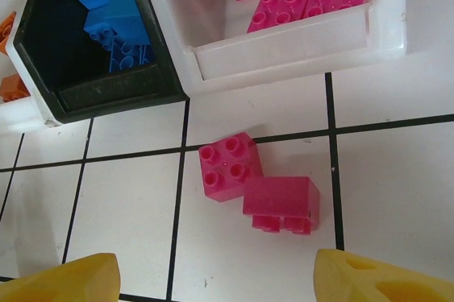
> Estimate the distance between the camera and the blue lego at (122, 17).
(A) 11cm
(B) 21cm
(C) 41cm
(D) 80cm
B
> What's the grasp width for the pink lego at (230, 159)?
(A) 3cm
(B) 2cm
A
> Which is nearer in depth, the pink brick at (281, 204) or the pink lego at (230, 159)?
(A) the pink lego
(B) the pink brick
B
